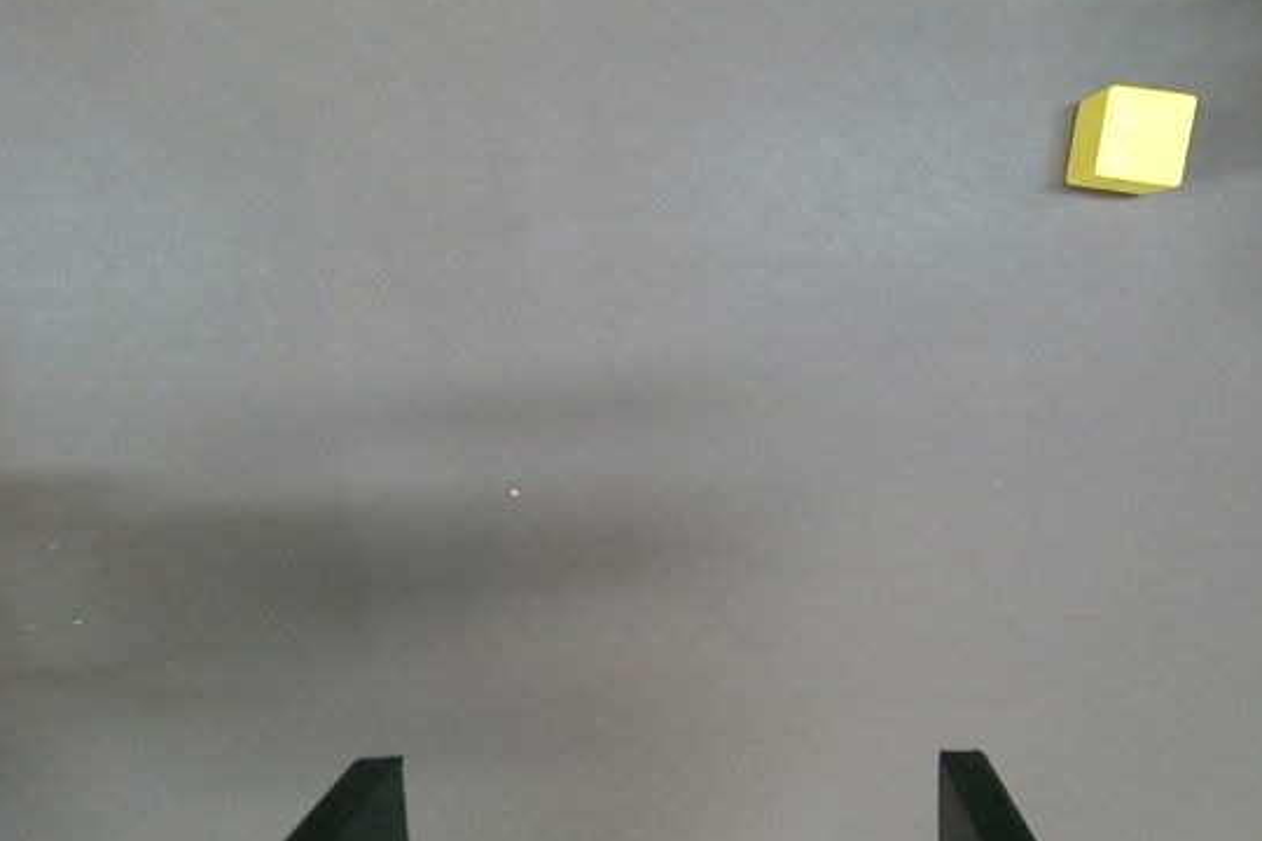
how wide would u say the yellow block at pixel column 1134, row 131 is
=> 6.2cm
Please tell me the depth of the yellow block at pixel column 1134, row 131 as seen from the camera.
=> 49.3cm
